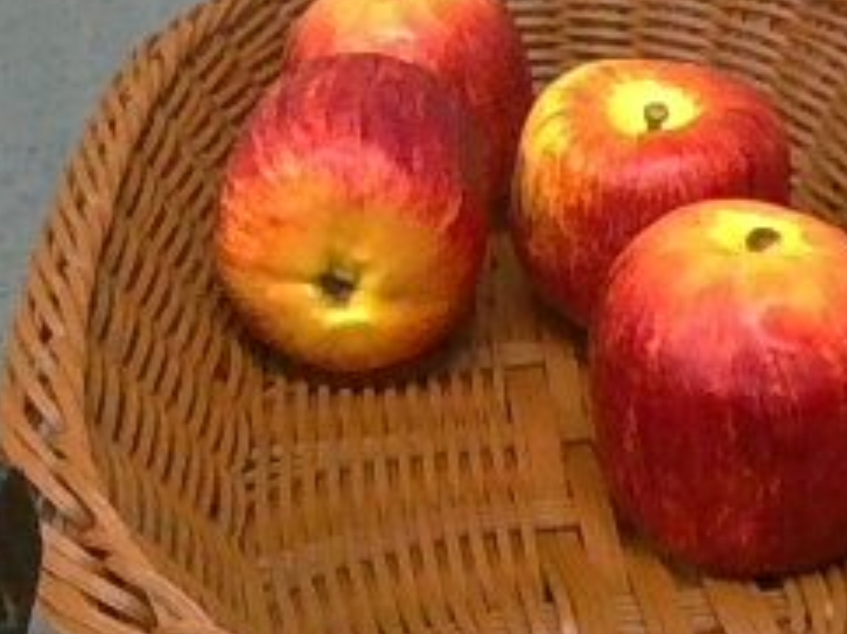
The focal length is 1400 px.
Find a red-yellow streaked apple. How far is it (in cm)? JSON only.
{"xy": [628, 138], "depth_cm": 33.2}
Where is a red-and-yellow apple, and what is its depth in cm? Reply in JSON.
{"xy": [761, 383], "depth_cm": 25.8}
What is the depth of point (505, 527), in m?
0.30
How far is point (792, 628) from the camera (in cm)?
27.1
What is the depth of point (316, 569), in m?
0.28
